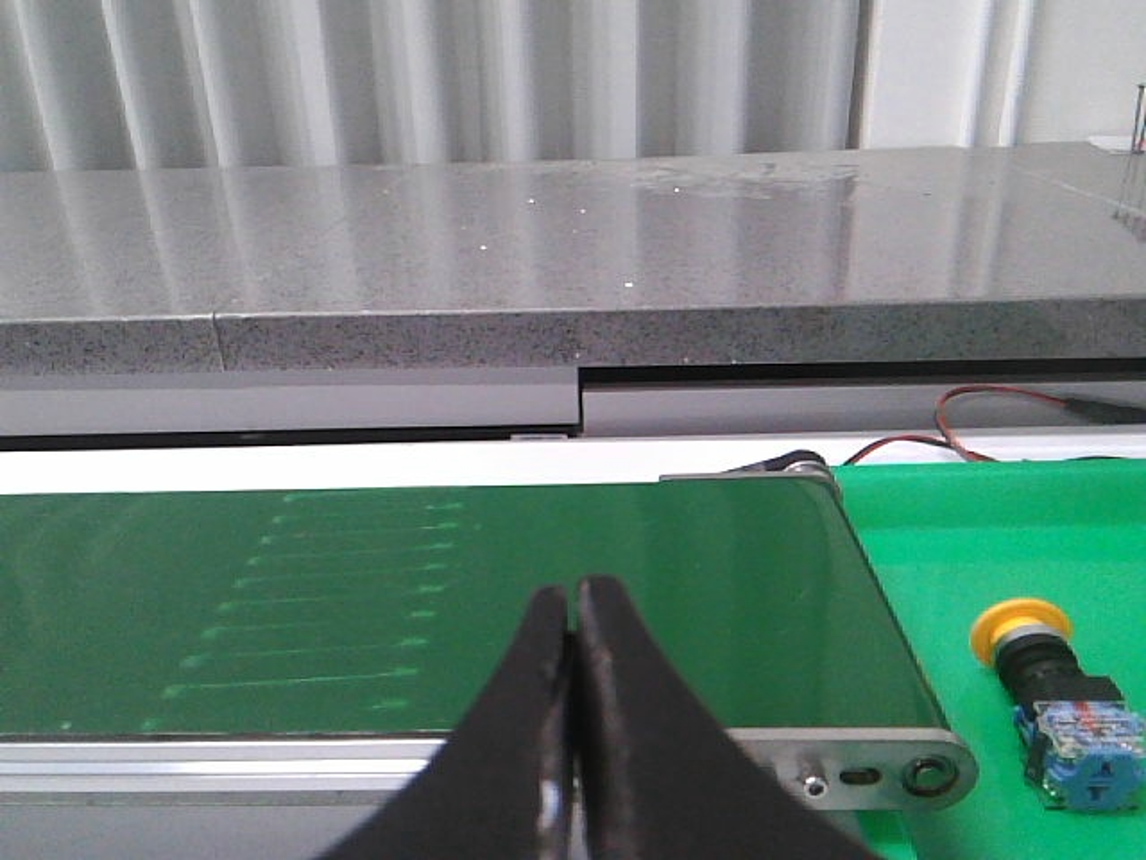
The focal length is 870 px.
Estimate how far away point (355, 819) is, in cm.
24.1
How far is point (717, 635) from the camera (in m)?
0.266
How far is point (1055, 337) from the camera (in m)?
0.489
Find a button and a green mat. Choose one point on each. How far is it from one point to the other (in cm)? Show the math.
Button: at (1057, 688), depth ≈ 28.6 cm
Green mat: at (1021, 538), depth ≈ 40.2 cm
Gap across the image ≈ 5.6 cm
Depth gap = 40.2 − 28.6 = 11.6 cm
Straight-line distance = √(gap across the image² + depth gap²) = √(5.6² + 11.6²) = 12.9 cm
